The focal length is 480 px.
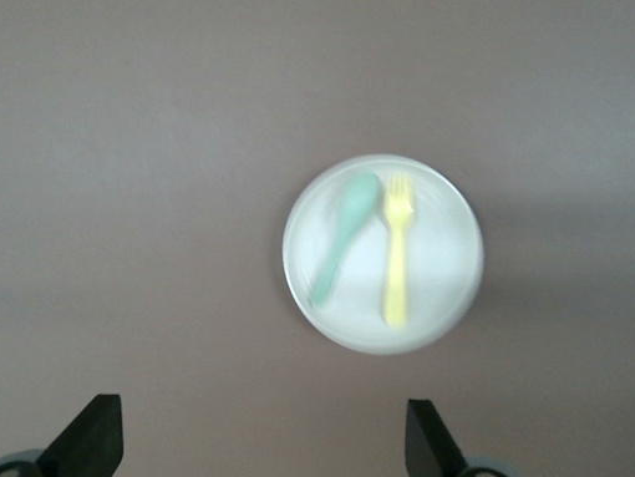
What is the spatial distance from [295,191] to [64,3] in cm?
31.2

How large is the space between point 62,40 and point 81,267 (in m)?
0.242

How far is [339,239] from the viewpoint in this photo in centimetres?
51.5

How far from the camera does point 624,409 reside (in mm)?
536

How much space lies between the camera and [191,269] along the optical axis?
0.523 metres

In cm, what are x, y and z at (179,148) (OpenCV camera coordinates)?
(-14.7, -9.5, 50.8)

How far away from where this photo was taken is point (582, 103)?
1.641ft

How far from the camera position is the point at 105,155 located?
20.02 inches

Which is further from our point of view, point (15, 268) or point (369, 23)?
point (15, 268)

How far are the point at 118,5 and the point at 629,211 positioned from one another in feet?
1.875

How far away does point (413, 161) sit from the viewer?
0.507 meters

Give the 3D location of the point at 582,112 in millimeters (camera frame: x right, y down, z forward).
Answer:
(269, -128, 501)

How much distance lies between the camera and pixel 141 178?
511mm

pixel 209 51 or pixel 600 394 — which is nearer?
pixel 209 51

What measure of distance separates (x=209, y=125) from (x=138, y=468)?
0.403 metres

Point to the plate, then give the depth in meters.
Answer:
(440, 252), 0.517 meters

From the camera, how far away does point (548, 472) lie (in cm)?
54.4
